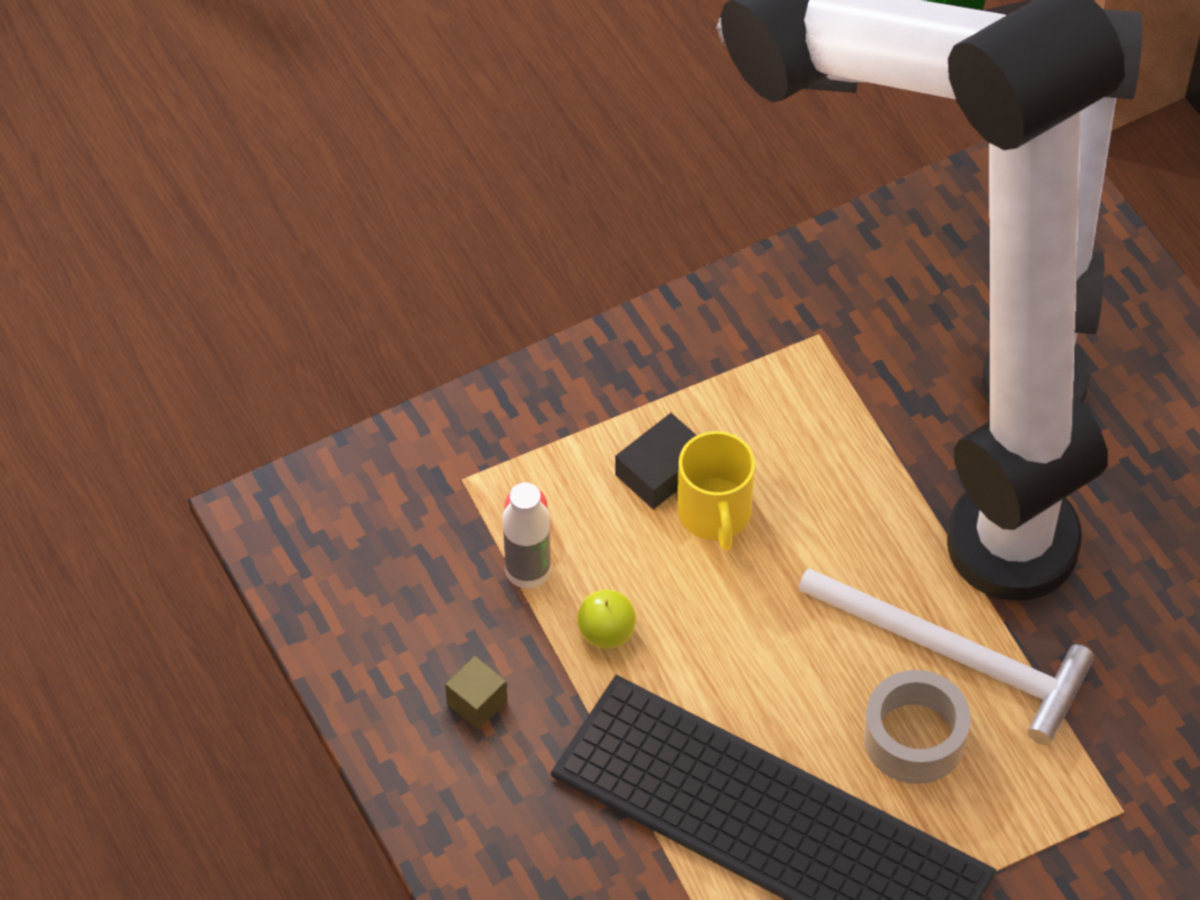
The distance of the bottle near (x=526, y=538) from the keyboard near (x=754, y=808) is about 0.36 metres.
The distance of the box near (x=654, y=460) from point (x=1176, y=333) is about 0.61 metres.
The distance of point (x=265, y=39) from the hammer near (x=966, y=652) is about 1.86 metres.
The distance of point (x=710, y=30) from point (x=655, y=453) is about 1.46 metres.
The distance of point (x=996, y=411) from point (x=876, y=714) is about 0.33 metres.
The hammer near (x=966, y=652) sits 3.20 metres from the camera.
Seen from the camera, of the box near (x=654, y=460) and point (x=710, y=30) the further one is point (x=710, y=30).
